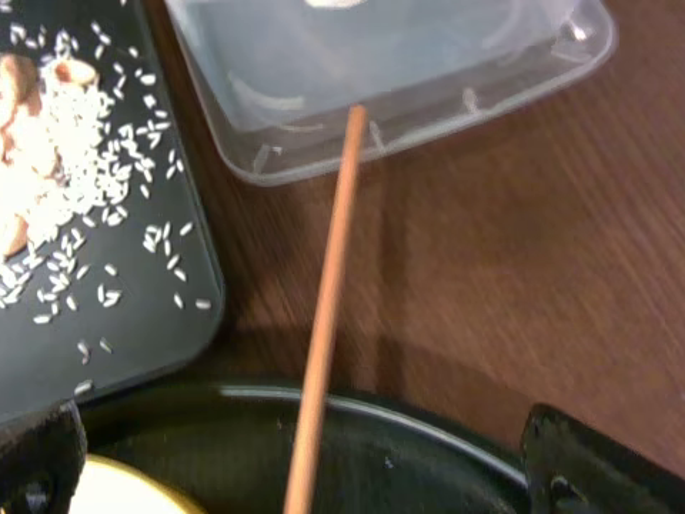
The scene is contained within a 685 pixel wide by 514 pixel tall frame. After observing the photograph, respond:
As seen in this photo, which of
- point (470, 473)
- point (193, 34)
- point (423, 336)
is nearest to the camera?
point (470, 473)

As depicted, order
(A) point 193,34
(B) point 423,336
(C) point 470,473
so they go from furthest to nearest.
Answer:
(A) point 193,34 → (B) point 423,336 → (C) point 470,473

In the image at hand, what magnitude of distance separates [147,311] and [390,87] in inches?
5.93

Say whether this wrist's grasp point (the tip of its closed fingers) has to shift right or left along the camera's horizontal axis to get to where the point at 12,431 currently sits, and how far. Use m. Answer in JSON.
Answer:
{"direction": "left", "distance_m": 0.044}

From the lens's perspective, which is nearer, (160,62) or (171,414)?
(171,414)

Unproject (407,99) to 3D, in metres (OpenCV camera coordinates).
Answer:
(0.030, -0.074, 0.220)

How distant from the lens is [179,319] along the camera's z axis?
0.189 metres

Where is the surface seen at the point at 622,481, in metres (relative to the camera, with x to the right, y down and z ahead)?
(0.040, 0.032, 0.070)

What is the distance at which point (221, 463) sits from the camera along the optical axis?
174 millimetres

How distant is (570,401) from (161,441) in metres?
0.160

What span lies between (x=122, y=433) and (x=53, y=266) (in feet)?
0.264

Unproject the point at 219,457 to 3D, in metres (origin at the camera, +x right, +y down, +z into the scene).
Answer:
(-0.048, 0.077, 0.174)

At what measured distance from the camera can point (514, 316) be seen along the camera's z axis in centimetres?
19.8

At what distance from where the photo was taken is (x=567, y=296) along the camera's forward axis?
20.1 centimetres

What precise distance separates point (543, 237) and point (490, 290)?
0.034 m

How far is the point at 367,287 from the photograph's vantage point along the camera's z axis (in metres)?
0.199

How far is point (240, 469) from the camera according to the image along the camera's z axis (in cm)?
17.3

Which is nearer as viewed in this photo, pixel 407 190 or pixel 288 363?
pixel 288 363

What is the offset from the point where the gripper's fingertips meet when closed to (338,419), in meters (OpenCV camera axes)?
(0.008, 0.026, 0.079)

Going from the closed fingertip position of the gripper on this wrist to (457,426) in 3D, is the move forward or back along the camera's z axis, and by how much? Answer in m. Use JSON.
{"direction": "forward", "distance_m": 0.073}

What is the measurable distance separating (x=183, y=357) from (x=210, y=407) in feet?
0.087

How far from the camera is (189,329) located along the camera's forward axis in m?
0.188

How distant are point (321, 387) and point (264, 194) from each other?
0.093 metres

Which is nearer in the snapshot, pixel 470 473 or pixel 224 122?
pixel 470 473

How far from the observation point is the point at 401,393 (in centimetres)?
18.7

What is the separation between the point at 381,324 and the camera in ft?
0.640

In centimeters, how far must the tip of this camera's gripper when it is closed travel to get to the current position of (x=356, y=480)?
9.4
